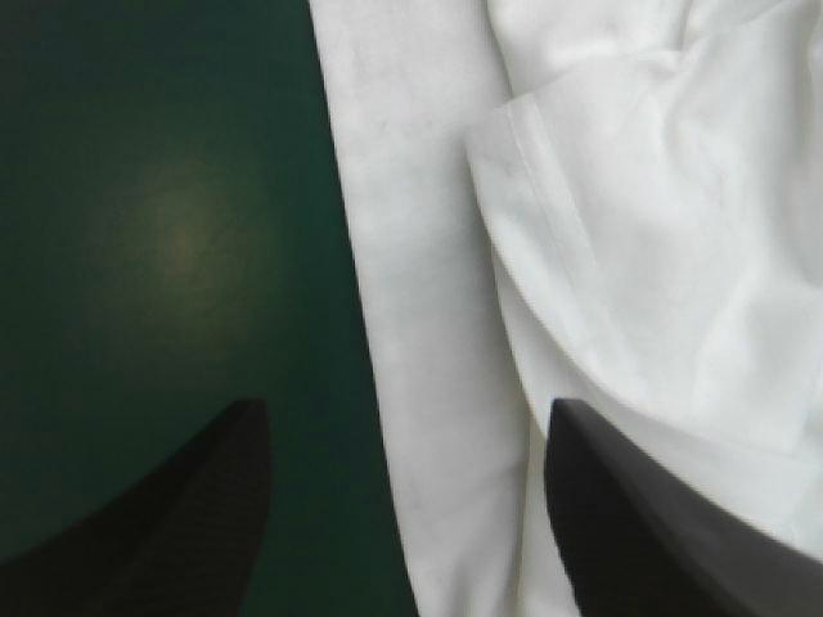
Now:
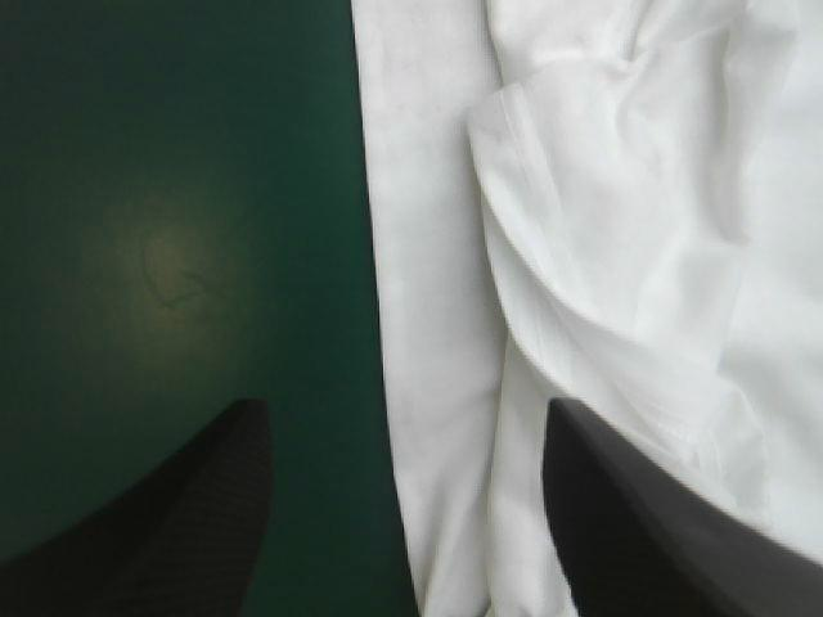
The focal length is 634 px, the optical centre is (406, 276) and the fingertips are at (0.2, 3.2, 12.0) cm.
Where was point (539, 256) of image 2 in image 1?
[567, 321]
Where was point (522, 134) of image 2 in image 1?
[539, 164]
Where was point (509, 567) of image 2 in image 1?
out of view
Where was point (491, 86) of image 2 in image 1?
[497, 92]
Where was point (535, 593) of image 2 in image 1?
out of view
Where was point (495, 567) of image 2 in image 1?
out of view
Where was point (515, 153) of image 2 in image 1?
[530, 189]
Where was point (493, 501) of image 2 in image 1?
[523, 601]
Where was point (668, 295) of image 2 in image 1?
[734, 357]
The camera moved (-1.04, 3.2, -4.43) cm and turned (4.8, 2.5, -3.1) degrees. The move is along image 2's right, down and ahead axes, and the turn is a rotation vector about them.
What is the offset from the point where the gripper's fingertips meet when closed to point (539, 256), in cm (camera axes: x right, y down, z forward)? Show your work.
In image 1: (567, 321)
Lens distortion: small
With the camera's turn undone = (567, 321) rotated by (-4.8, -2.5, 3.1) degrees = (535, 382)
Parallax in y = 382 - 256 = 126 px
Pixels from centre = 382 - 276 = 106 px
Depth = (focal length * move down - pixels from centre * move ahead) / parallax = (634 * 3.2 - 106 * (-4.43)) / 126 = (2028.8 - (-469.58)) / 126 = 2498.38 / 126 = 19.8 cm
Right of the camera = (x - centre x) * depth / focal length = (539 - 406) * 19.8 / 634 = 4.2 cm
Down from the camera = (y - centre y) * depth / focal length = (256 - 276) * 19.8 / 634 = -0.6 cm
Offset = (right, down, depth) - fingertips = (4.2, -0.6, 19.8) - (0.2, 3.2, 12.0) = (4.0, -3.8, 7.8) cm
Between the fingers? no
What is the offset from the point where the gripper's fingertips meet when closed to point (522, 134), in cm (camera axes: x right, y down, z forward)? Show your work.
In image 1: (539, 164)
Lens distortion: small
With the camera's turn undone = (539, 164) rotated by (-4.8, -2.5, 3.1) degrees = (513, 225)
Parallax in y = 225 - 134 = 91 px
Pixels from centre = 225 - 276 = -51 px
Depth = (focal length * move down - pixels from centre * move ahead) / parallax = (634 * 3.2 - (-51) * (-4.43)) / 91 = (2028.8 - 225.93) / 91 = 1802.87 / 91 = 19.8 cm
Right of the camera = (x - centre x) * depth / focal length = (522 - 406) * 19.8 / 634 = 3.6 cm
Down from the camera = (y - centre y) * depth / focal length = (134 - 276) * 19.8 / 634 = -4.4 cm
Offset = (right, down, depth) - fingertips = (3.6, -4.4, 19.8) - (0.2, 3.2, 12.0) = (3.4, -7.6, 7.8) cm
Between the fingers? no
